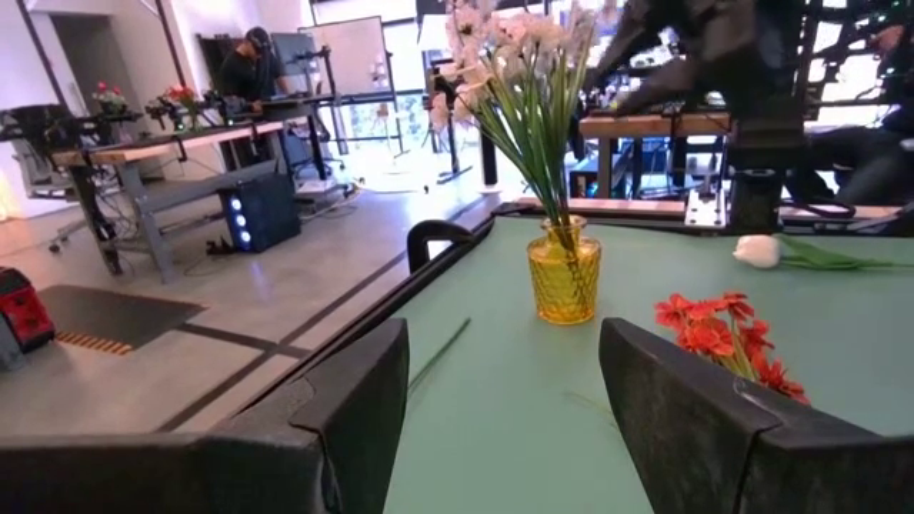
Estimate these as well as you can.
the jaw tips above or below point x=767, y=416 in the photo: above
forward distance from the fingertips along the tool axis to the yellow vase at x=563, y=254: 32.8 centimeters
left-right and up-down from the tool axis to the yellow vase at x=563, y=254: 8.7 centimeters to the right and 9.2 centimeters down
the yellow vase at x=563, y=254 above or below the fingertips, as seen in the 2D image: above
